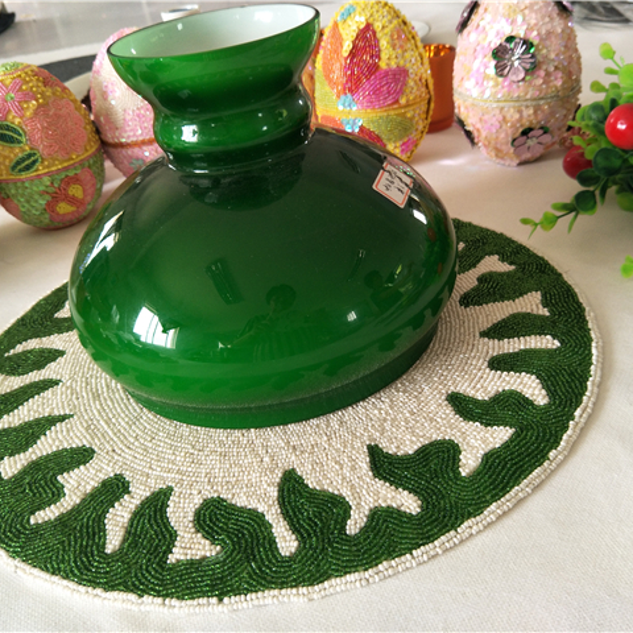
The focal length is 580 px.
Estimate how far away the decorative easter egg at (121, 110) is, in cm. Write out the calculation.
Edge pixels: (107, 37), (133, 173)
Real span ≈ 12.5 cm
Span in the image = √((133 - 107)² + (173 - 37)²) = 138 px
Distance from the camera = focal length × real span / span in the image = 580 × 12.5 / 138 = 52.5 cm
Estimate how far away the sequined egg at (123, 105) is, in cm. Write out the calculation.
Edge pixels: (108, 37), (135, 171)
Real span ≈ 12.4 cm
Span in the image = √((135 - 108)² + (171 - 37)²) = 137 px
Distance from the camera = focal length × real span / span in the image = 580 × 12.4 / 137 = 52.5 cm
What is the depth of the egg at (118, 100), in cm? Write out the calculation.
Edge pixels: (108, 37), (135, 171)
Real span ≈ 12.4 cm
Span in the image = √((135 - 108)² + (171 - 37)²) = 137 px
Distance from the camera = focal length × real span / span in the image = 580 × 12.4 / 137 = 52.5 cm
